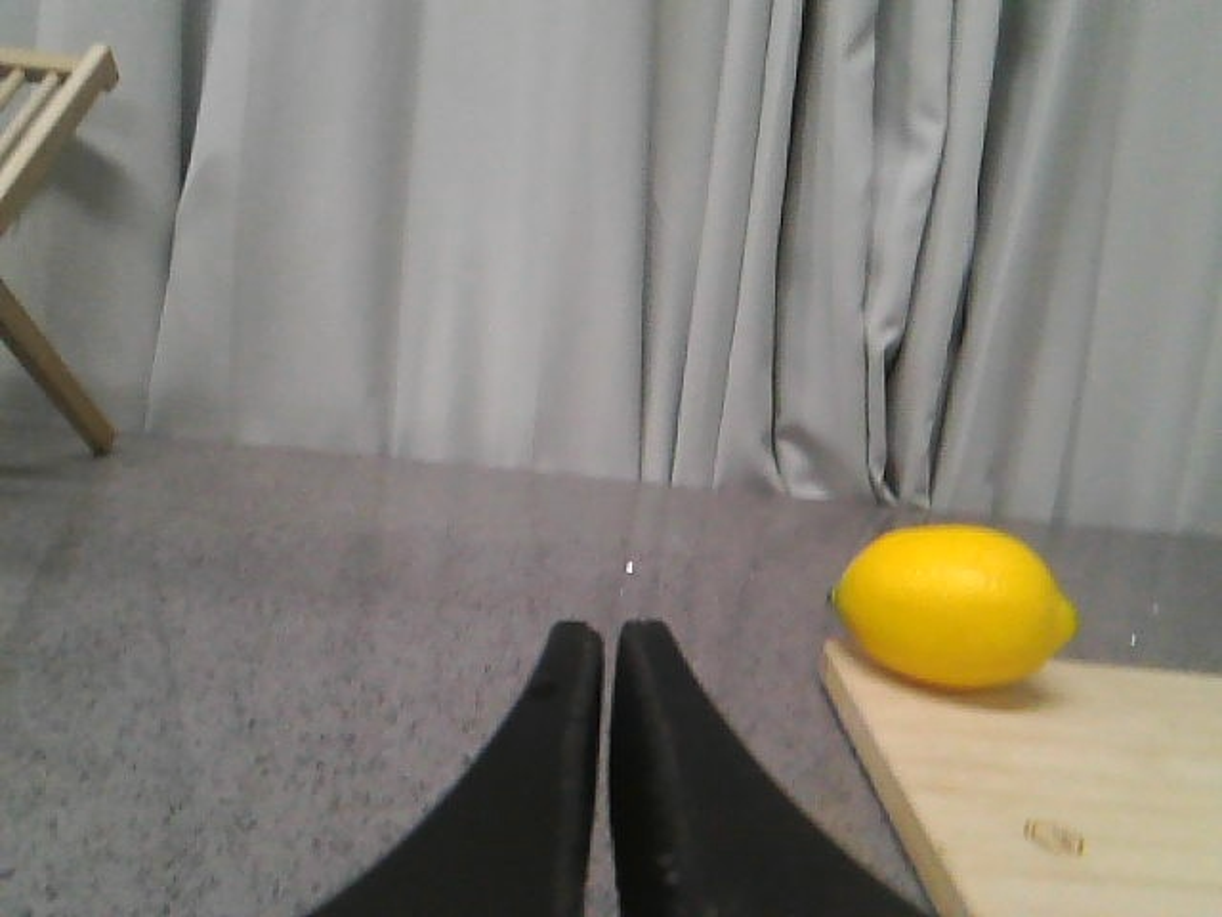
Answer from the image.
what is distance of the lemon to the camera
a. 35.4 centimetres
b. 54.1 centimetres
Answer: a
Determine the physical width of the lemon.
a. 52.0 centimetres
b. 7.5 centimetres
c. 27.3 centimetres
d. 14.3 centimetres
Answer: b
